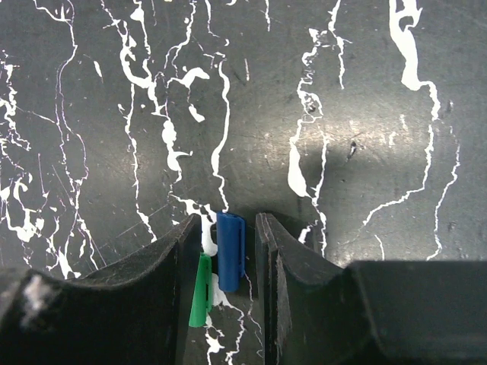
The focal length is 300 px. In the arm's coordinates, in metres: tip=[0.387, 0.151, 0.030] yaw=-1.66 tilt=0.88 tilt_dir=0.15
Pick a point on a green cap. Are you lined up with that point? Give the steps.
Green cap: at (203, 296)
Spot straight below the gripper: (229, 218)
Gap right in the image ~ -0.017 m
Gap up in the image ~ -0.045 m
Image right, in the arm's axes = (cos(yaw), sin(yaw)) = (cos(-1.66), sin(-1.66)) = (-0.089, -0.996)
Image up, in the arm's axes = (-sin(yaw), cos(yaw)) = (0.996, -0.089)
Move = gap right * image right + gap up * image up = -0.017 * (-0.089, -0.996) + (-0.045) * (0.996, -0.089) = (-0.043, 0.021) m
New position = tip + move = (0.387, 0.151) + (-0.043, 0.021) = (0.344, 0.172) m
Distance to move = sqrt((-0.043)**2 + 0.021**2) = 0.048 m
Lined up (within 0.02 m)? 0.048 >= 0.02, so no
